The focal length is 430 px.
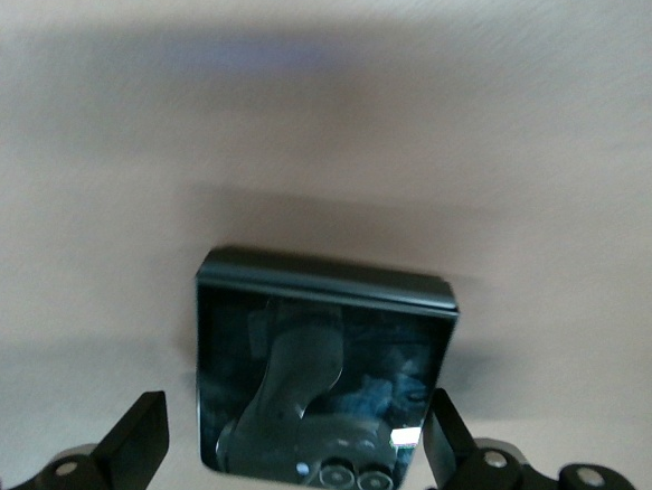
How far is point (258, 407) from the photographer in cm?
12.8

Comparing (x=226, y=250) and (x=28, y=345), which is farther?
(x=28, y=345)

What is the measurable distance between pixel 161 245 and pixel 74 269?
0.101ft

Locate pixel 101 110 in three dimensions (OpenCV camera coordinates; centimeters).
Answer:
(-5.9, -3.5, 11.2)

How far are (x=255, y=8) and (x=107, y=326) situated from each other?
108 mm

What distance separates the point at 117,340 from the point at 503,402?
0.13m

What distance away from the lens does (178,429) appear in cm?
16.2

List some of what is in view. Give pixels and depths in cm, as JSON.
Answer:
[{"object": "phone", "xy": [323, 382], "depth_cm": 12.3}]

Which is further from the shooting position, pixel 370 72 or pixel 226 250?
pixel 226 250

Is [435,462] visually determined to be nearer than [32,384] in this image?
Yes

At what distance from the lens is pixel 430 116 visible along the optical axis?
0.11 metres

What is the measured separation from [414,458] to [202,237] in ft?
0.37

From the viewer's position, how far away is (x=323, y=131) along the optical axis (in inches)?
4.40

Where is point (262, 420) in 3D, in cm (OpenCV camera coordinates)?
(-1.9, 5.3, 13.0)

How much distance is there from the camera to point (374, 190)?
0.12 metres

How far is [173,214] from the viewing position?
0.407 ft

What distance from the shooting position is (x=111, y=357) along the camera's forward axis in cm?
14.9

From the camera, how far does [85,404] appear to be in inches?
6.26
